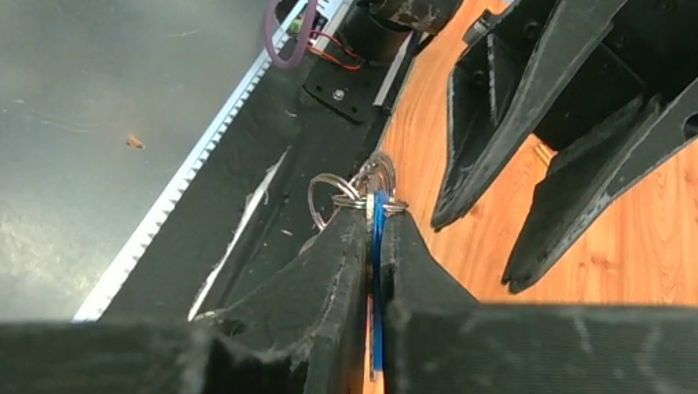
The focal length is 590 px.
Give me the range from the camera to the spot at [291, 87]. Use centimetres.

About 56.5cm

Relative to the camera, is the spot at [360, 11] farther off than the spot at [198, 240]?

Yes

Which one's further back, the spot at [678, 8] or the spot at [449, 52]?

The spot at [449, 52]

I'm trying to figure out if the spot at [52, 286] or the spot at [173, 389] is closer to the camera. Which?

The spot at [173, 389]

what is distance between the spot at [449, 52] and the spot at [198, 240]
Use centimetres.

About 37.9cm

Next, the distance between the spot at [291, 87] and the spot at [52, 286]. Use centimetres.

About 26.3cm

